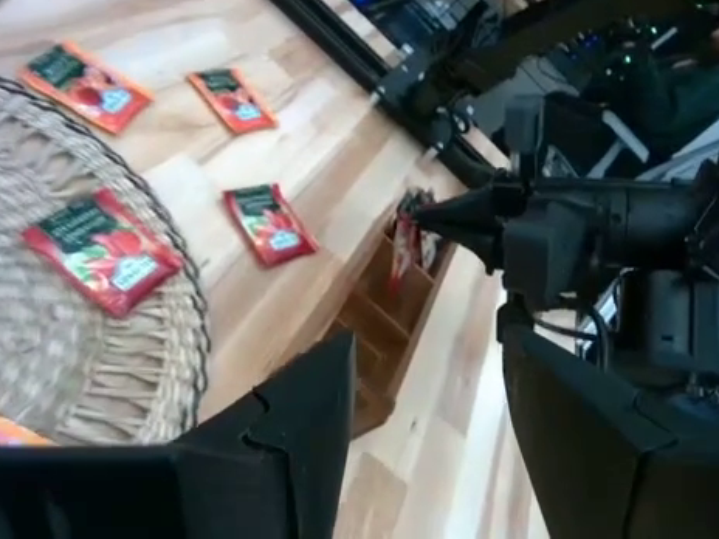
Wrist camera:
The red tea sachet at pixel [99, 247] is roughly 73 millimeters across.
